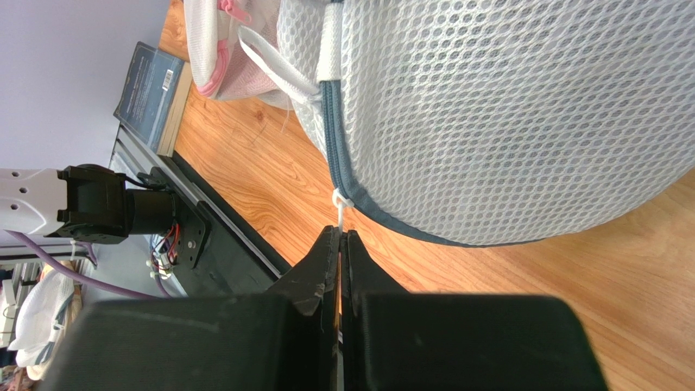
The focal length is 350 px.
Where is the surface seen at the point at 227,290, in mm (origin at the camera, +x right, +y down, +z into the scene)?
(-138, 115, 418)

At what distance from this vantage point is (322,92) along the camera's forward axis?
112mm

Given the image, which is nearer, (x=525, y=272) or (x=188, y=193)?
(x=525, y=272)

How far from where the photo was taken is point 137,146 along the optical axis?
63.1 cm

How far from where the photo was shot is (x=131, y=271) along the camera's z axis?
598mm

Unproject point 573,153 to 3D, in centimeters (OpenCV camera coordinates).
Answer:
(8.7, -1.6, 13.1)

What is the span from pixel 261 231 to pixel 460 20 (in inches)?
12.94

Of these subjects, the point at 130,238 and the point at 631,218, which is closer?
the point at 631,218

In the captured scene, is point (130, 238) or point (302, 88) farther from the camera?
point (130, 238)

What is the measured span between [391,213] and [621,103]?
0.294 feet

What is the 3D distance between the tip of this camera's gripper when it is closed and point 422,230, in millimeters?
37

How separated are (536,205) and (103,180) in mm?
456

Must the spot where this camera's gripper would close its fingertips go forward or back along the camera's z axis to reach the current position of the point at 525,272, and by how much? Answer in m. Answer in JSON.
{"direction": "forward", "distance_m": 0.070}

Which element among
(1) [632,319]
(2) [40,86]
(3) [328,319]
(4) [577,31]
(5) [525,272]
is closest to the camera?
(3) [328,319]

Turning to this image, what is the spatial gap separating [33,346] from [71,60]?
0.558m

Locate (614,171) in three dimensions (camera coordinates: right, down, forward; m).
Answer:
(0.106, -0.009, 0.136)

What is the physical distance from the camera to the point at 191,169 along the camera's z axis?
0.505 meters

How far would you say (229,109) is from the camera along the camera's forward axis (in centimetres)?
45.0

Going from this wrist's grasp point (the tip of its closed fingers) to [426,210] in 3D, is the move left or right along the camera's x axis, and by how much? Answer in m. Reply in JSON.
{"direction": "right", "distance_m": 0.036}

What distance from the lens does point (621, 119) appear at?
0.123 m

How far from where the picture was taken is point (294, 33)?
0.119 metres

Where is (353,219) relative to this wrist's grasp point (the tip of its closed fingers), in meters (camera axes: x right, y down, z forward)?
(0.010, 0.005, 0.162)

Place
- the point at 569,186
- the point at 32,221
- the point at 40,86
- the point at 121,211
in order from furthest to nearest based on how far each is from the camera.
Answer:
1. the point at 40,86
2. the point at 121,211
3. the point at 32,221
4. the point at 569,186

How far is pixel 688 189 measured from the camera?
175 millimetres

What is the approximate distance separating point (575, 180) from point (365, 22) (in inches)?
4.14

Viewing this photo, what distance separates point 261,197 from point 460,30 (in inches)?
12.67

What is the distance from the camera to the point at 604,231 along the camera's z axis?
19.6 centimetres
